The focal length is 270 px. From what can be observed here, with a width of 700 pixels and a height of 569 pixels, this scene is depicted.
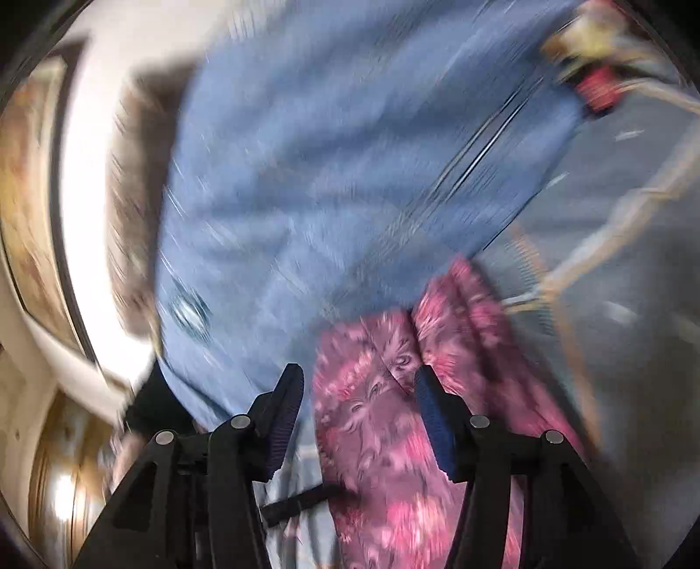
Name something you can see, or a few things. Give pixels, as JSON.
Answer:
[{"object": "garment", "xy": [385, 438]}]

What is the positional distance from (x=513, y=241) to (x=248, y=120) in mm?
321

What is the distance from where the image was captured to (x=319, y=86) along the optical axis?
23.0 cm

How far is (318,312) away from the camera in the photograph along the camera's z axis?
0.371 meters

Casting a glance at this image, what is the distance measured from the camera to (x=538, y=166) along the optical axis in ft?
0.597

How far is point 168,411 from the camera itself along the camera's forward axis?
735mm

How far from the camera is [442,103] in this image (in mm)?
204

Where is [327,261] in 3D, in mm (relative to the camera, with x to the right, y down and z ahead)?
(-29, -43, 317)

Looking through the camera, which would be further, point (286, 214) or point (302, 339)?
point (302, 339)

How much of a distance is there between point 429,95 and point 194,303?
1.659 feet

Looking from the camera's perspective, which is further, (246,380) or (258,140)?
(246,380)

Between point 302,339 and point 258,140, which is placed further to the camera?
point 302,339

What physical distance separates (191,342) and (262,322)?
25.7 cm

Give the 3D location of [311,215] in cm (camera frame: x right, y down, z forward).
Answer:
(-4.5, -9.2, 28.8)

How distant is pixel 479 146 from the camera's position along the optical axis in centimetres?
21.0

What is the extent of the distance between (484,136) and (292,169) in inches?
8.10

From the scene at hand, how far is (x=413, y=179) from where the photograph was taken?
238 mm

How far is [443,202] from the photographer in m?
0.240
